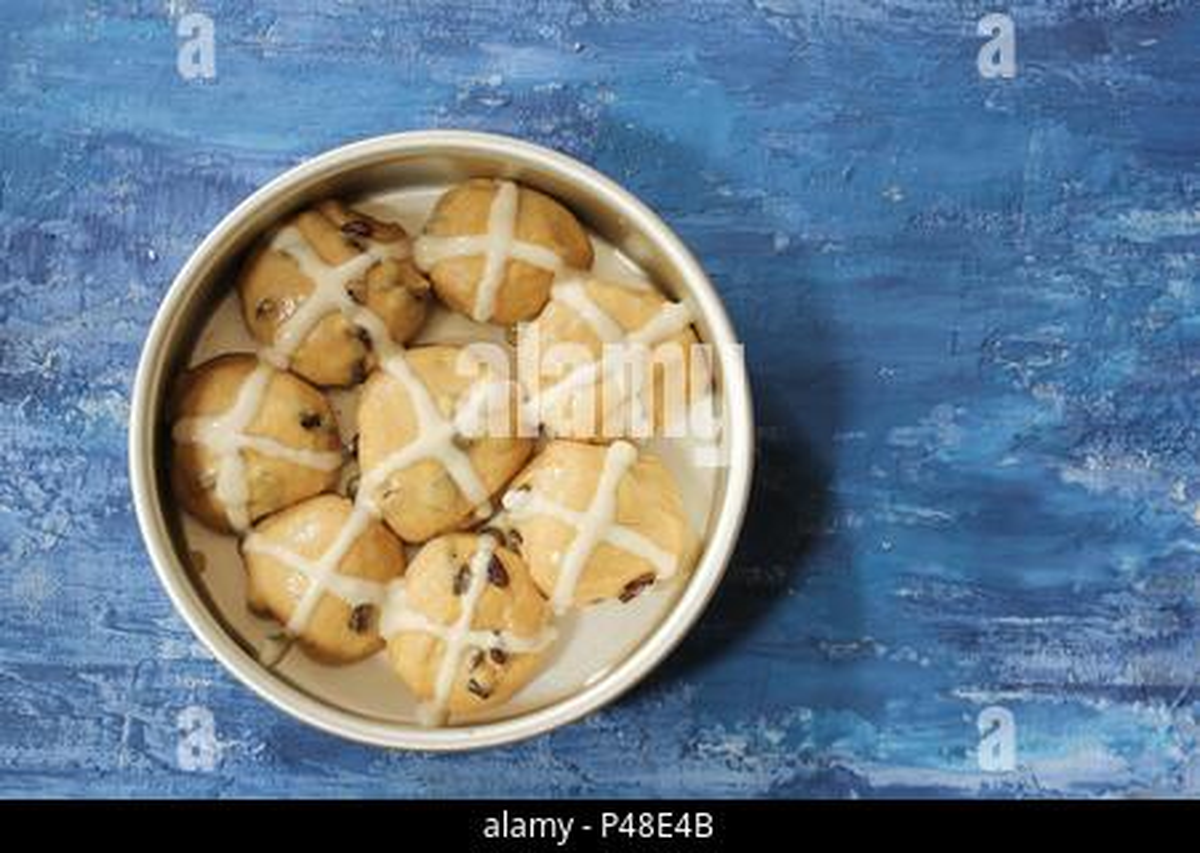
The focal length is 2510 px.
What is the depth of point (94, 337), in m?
0.975
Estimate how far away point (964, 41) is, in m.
1.008
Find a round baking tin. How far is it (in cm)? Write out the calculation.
Pixel: (428, 169)
Edges: (150, 547), (694, 265)
Apparent span = sqrt((694 - 150)**2 + (547 - 265)**2) = 613 px
Actual span ~ 22.7 cm
Distance from the camera = focal length * actual span / apparent span = 2510 * 22.7 / 613 = 92.9 cm
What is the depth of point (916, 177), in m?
1.001
